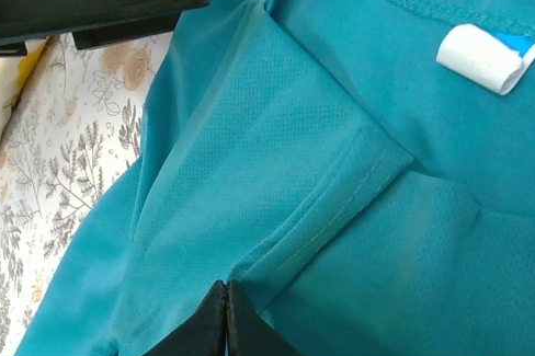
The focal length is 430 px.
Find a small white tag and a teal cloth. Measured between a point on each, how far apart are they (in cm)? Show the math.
Small white tag: at (469, 52), depth ≈ 12.0 cm
Teal cloth: at (389, 205), depth ≈ 13.1 cm
Offset in the image plane ≈ 4.6 cm
Depth offset = 13.1 − 12.0 = 1.1 cm
Straight-line distance = √(offset in the image plane² + depth offset²) = √(4.6² + 1.1²) = 4.7 cm
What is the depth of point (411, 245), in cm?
12.3
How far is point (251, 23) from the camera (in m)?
0.18
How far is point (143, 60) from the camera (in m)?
0.27
